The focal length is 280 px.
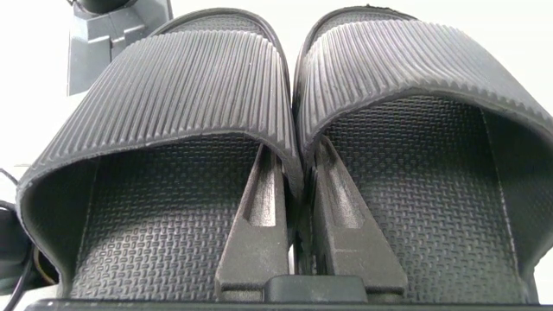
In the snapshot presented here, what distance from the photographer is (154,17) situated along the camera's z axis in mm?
391

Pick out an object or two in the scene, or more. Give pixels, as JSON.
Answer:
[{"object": "black slippers", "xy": [181, 112]}]

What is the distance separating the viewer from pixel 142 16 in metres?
0.391
